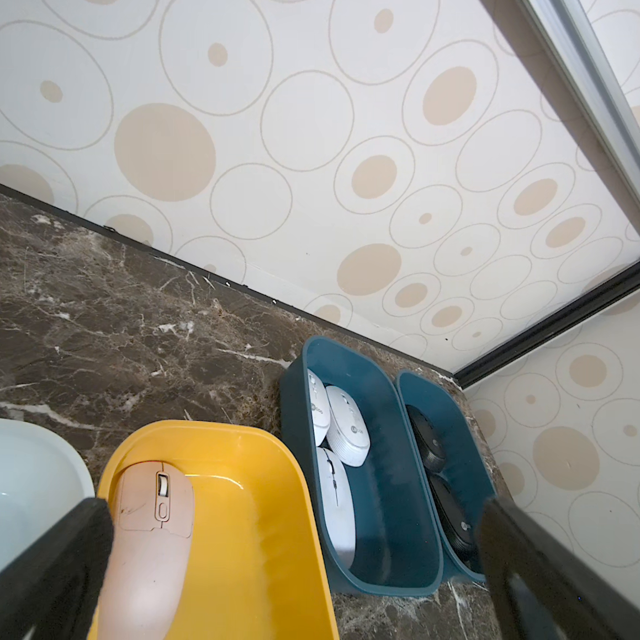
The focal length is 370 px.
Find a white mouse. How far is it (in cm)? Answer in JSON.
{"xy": [323, 422], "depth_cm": 42.4}
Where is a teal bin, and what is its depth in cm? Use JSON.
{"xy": [397, 567], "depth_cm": 38.6}
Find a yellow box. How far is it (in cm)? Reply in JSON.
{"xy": [254, 588], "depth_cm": 30.3}
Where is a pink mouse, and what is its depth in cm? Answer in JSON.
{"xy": [139, 597], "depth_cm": 22.7}
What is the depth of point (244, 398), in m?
0.41
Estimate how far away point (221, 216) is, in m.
0.47
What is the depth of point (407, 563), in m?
0.38
